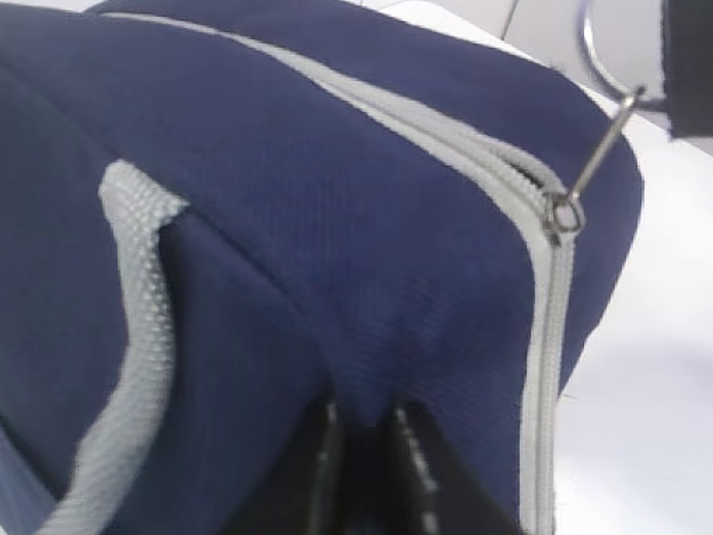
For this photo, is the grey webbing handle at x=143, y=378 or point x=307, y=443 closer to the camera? The closer one is point x=307, y=443.
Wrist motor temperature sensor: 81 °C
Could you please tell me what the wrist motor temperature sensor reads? The wrist motor temperature sensor reads 81 °C.
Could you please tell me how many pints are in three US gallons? There are 24 US pints in three US gallons.
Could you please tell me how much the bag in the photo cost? Sorry, I can't tell its price.
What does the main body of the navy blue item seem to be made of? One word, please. Fabric
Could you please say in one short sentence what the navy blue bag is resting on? The navy blue bag is resting on a white surface.
